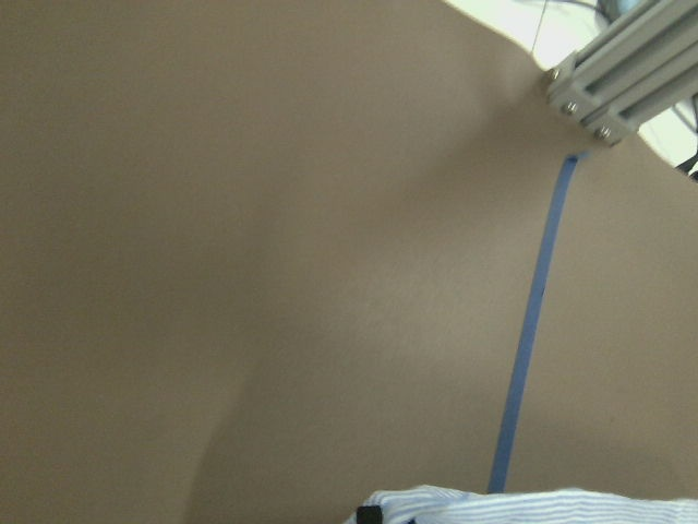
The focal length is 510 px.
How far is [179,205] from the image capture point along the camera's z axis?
0.246 metres

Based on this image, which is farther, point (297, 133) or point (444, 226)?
point (444, 226)

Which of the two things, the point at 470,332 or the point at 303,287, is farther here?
the point at 470,332

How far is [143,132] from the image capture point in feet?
0.819

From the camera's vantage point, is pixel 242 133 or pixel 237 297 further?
pixel 242 133

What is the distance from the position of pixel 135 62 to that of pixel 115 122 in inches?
1.44

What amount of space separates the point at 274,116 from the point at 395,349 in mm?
143

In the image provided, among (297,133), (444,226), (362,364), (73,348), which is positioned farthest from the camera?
(444,226)

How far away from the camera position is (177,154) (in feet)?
0.831

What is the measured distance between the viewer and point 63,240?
22.3cm

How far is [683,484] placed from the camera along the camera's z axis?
318 mm

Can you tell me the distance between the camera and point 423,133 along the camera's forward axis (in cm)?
31.7

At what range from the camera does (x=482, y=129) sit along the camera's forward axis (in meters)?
0.337

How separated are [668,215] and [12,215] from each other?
1.392ft

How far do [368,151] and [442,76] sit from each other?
86 millimetres

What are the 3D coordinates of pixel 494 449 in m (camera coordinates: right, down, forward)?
(0.078, 0.099, 0.273)

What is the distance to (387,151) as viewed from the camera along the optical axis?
30.3cm

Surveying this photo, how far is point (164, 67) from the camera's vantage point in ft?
0.864

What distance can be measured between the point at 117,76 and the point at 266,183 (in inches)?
3.53

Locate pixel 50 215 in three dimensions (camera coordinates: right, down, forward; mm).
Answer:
(-132, -22, 223)

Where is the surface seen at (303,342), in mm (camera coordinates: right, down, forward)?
(-23, 38, 250)

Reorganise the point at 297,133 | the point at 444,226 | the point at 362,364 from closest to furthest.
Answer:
the point at 362,364 → the point at 297,133 → the point at 444,226

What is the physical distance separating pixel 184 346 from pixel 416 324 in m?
0.120
